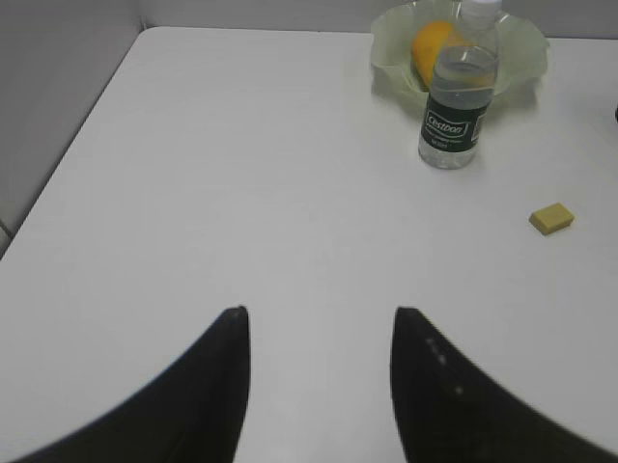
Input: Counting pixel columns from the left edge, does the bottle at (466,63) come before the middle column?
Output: no
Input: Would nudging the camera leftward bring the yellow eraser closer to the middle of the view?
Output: no
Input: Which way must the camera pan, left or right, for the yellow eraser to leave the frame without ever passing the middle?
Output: left
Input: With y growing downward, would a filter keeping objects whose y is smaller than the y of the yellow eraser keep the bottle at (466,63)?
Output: yes
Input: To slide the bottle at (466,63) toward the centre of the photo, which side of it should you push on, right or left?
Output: right
